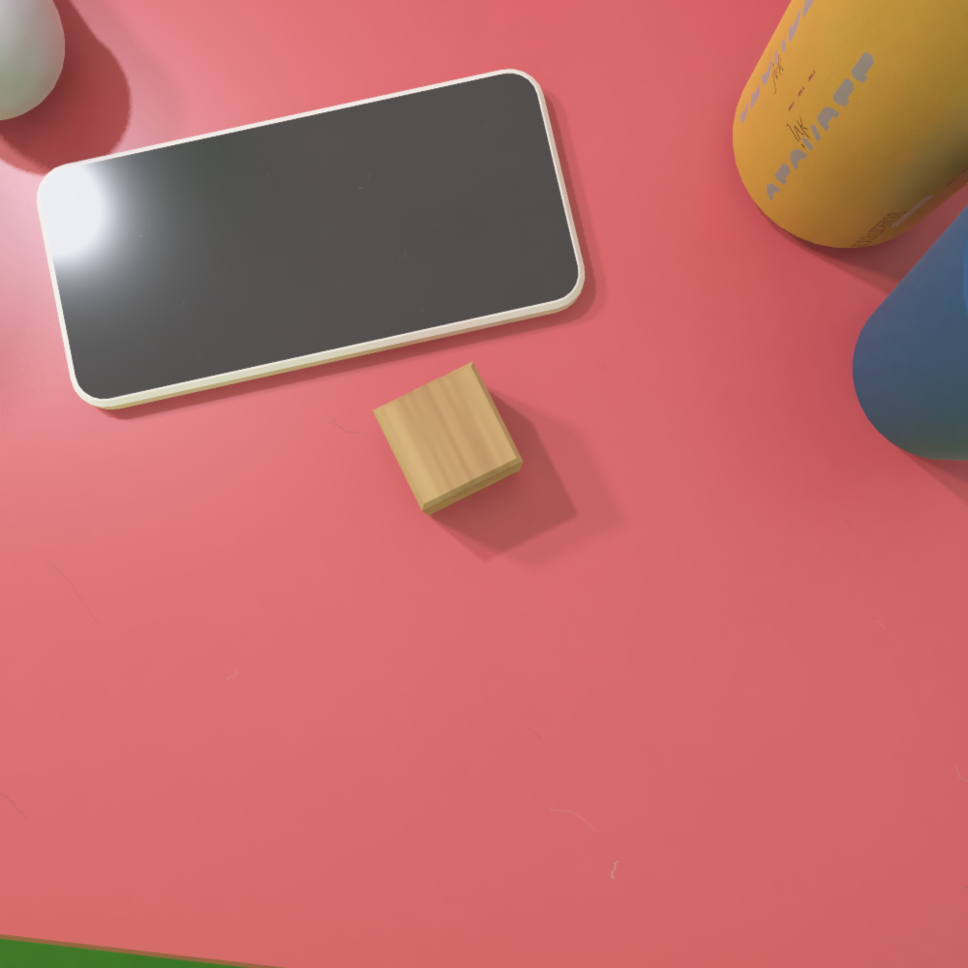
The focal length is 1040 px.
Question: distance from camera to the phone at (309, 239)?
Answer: 298 mm

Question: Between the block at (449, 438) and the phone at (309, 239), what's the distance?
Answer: 76 mm

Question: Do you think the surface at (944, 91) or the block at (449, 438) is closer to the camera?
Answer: the surface at (944, 91)

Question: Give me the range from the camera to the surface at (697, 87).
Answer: 310 mm

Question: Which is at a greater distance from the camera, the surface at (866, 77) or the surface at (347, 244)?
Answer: the surface at (347, 244)

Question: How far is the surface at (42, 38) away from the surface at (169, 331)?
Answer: 84 mm

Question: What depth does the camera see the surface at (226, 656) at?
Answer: 297 mm

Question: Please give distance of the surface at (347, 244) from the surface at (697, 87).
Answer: 115 mm

